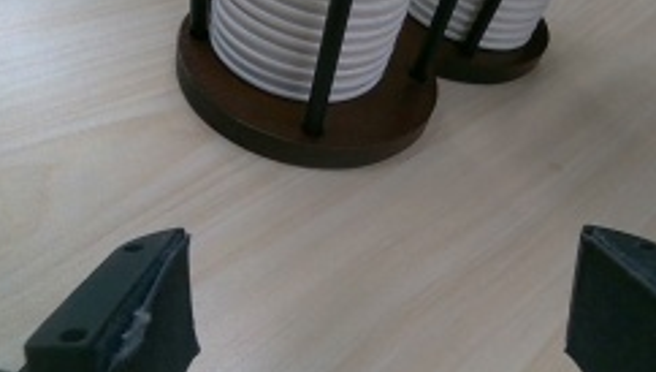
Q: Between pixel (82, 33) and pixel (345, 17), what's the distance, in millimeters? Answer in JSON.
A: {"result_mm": 118}
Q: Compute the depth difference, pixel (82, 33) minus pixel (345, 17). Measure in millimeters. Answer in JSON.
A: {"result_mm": 59}
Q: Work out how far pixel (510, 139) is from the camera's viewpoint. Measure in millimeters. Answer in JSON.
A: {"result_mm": 257}
